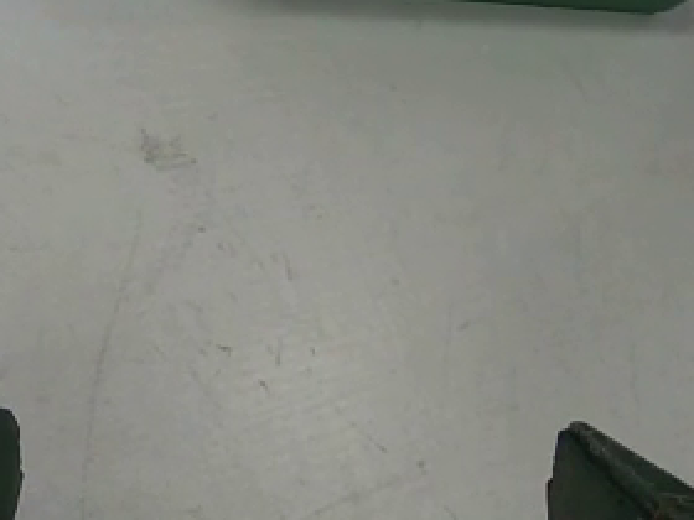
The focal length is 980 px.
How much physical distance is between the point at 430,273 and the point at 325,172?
2.12 inches

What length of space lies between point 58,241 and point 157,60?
0.078m

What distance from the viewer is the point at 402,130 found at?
0.382 m

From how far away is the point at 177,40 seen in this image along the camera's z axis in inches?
13.25

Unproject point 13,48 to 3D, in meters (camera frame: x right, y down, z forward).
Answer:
(-0.103, -0.065, 0.301)

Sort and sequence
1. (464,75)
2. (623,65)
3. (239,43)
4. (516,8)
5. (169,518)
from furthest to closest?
(623,65) → (516,8) → (464,75) → (239,43) → (169,518)

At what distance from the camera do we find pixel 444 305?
0.362m

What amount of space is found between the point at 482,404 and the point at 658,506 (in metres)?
0.253

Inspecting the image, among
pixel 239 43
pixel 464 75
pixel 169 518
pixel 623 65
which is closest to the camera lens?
pixel 169 518

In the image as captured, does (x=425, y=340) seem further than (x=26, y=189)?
Yes

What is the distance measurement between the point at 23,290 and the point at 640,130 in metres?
0.309

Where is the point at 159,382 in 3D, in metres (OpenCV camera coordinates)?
(-0.056, 0.037, 0.289)

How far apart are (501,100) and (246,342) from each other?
0.174 m

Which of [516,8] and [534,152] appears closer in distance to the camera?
[534,152]

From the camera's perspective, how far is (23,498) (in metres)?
0.255

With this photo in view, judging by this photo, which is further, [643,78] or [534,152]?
[643,78]

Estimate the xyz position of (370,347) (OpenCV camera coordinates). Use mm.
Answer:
(8, 31, 337)

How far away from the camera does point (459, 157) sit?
0.395 meters

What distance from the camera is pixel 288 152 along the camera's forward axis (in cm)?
34.6

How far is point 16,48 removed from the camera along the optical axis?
30.1 cm

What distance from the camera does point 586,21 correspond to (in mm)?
475

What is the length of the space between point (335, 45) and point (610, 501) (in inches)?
11.23

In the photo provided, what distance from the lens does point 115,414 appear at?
0.909 feet
